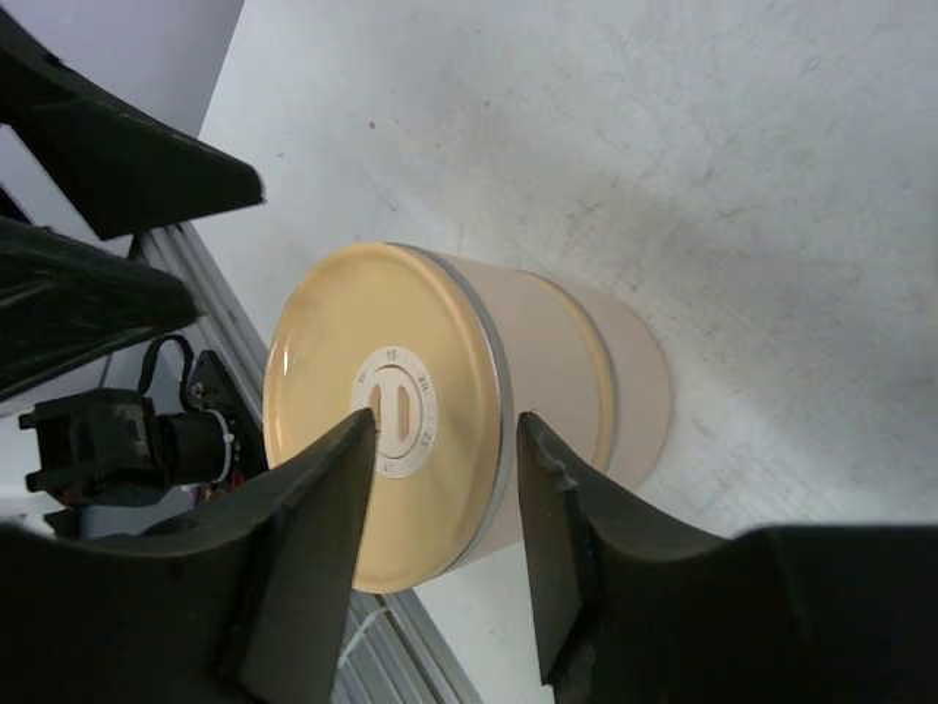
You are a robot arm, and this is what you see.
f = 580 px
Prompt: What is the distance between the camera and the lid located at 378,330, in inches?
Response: About 7.4 inches.

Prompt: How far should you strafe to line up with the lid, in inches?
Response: 0.9 inches to the left.

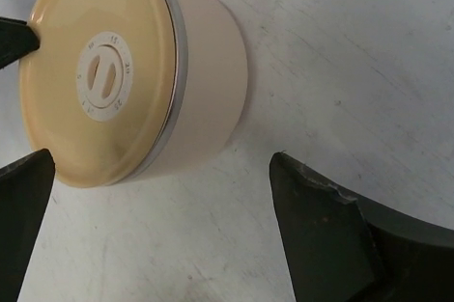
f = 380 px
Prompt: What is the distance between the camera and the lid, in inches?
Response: About 7.1 inches.

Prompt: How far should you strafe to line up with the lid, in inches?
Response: 1.3 inches to the left.

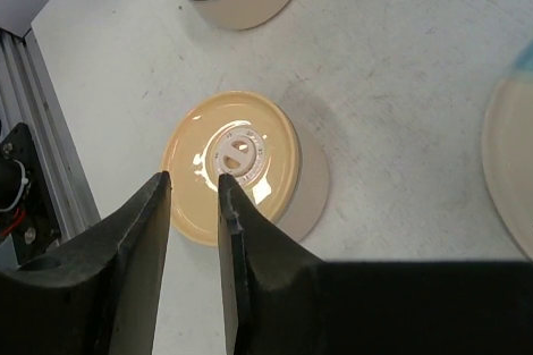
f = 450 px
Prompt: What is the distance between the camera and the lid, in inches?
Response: About 12.7 inches.

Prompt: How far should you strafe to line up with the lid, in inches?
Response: 1.0 inches to the right.

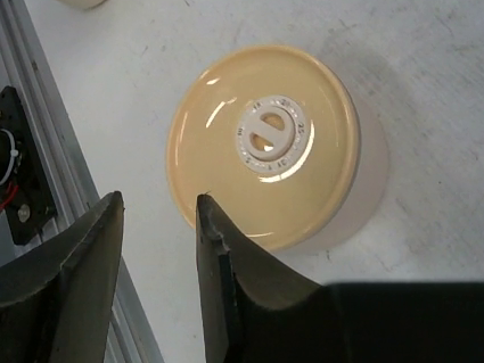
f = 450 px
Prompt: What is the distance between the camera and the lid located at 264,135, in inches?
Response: About 9.4 inches.

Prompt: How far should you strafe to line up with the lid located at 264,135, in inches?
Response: 2.1 inches to the right.

